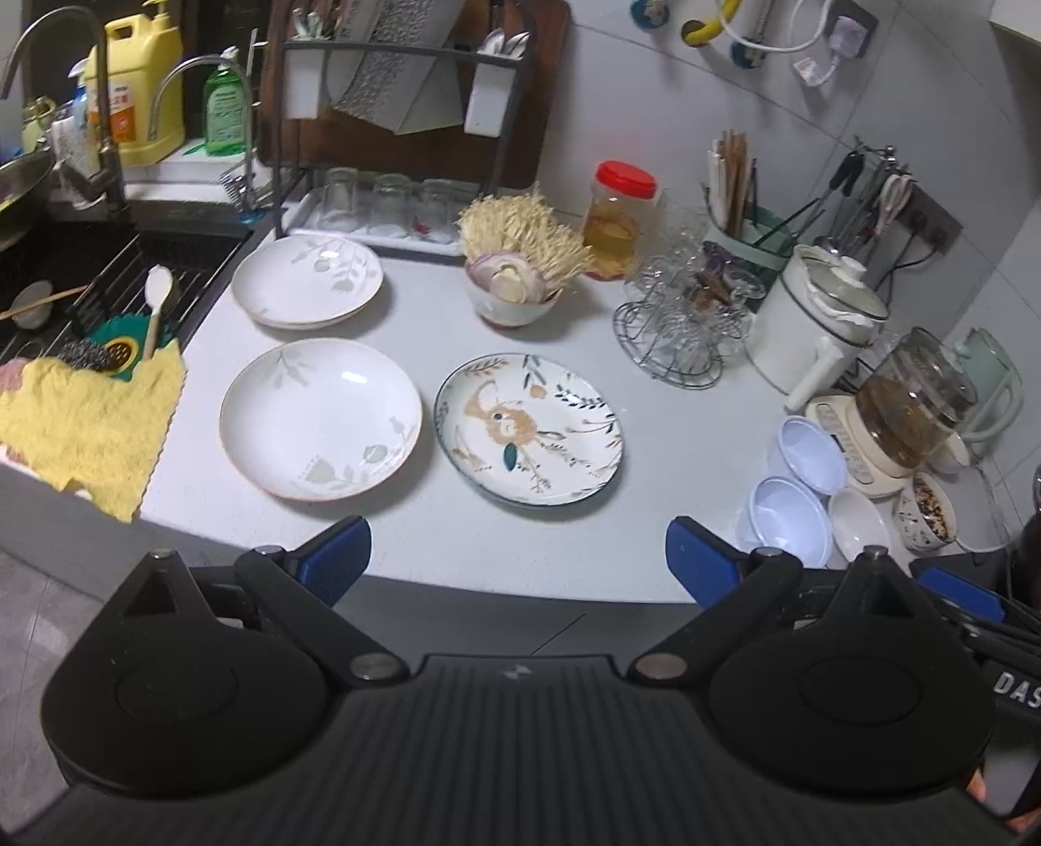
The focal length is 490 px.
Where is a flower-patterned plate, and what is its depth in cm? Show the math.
Location: (529, 430)
Endpoints: (436, 429), (620, 429)
Span in pixels = 620 - 436 = 184 px
True span ≈ 18.5 cm
Distance = focal length × true span / span in pixels = 490 × 18.5 / 184 = 49.3 cm
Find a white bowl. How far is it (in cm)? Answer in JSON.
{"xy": [859, 526], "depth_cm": 49.7}
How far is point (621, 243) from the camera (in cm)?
69.5
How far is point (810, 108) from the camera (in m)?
0.57
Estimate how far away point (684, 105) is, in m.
0.60
